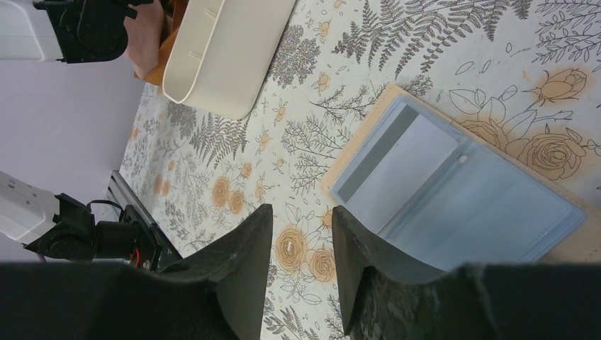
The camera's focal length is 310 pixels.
In this picture, how far from the camera is the card holder located at (453,188)?
Options: 5.2 centimeters | 18.4 centimeters | 2.8 centimeters | 9.8 centimeters
18.4 centimeters
what is distance between point (51,144) and the pale rectangle located at (400,173)
Options: 77.6 centimeters | 152.0 centimeters
77.6 centimeters
Find how much deeper point (159,47) is than point (526,161) in this image.
Options: 11.1 centimeters | 6.3 centimeters | 35.2 centimeters | 19.8 centimeters
35.2 centimeters
How far is the pale rectangle located at (400,173) from me, looking through this camera?
Options: 4.6 centimeters | 2.1 centimeters | 9.9 centimeters | 21.3 centimeters
21.3 centimeters
